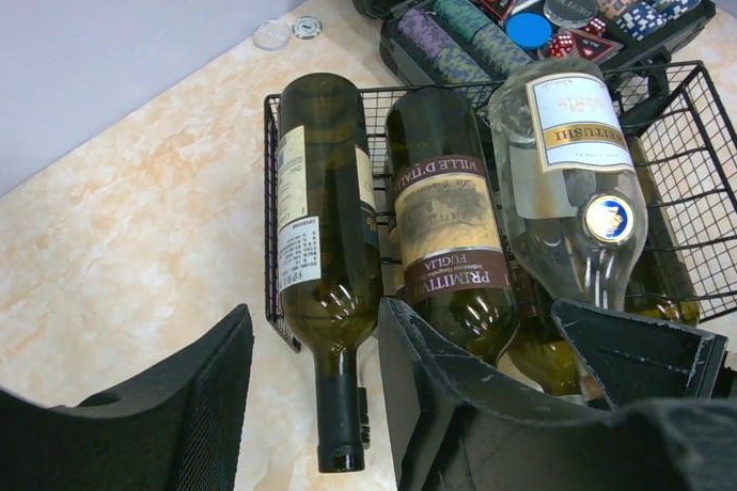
lateral correction for the wine bottle seen at [458, 294]:
right
forward fingertip travel left to the wine bottle seen at [458, 294]:
8.7 centimetres
